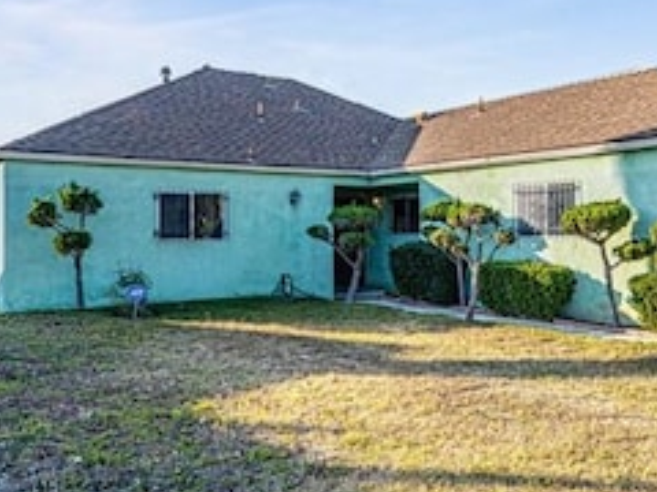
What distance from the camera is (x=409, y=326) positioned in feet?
42.3

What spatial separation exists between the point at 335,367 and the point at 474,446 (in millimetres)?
3706

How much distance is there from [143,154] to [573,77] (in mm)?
9584

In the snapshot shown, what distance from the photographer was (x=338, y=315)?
14492 mm

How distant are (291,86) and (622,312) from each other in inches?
479

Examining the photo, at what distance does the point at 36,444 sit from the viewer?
671 centimetres

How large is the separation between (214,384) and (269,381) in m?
0.59

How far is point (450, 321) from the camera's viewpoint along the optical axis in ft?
44.0

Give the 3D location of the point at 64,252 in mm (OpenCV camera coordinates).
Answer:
(-4698, 101, 14924)

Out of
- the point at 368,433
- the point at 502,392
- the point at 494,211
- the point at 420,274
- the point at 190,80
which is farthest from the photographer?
the point at 190,80

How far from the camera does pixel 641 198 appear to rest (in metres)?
12.1

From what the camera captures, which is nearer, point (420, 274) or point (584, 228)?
point (584, 228)

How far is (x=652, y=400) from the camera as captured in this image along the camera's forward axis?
23.5ft

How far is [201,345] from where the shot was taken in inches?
448

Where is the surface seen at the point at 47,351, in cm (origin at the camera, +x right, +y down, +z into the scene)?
(-373, 144, 1123)

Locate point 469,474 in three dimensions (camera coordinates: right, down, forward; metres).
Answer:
(1.05, 1.65, 5.30)

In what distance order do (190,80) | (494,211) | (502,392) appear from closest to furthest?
1. (502,392)
2. (494,211)
3. (190,80)

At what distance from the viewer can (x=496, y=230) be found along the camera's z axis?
14.6 m

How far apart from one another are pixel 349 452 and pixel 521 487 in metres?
1.54

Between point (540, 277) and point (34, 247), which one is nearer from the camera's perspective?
point (540, 277)

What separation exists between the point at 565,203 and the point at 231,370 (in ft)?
24.0

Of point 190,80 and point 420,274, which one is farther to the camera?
point 190,80

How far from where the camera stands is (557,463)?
541 cm
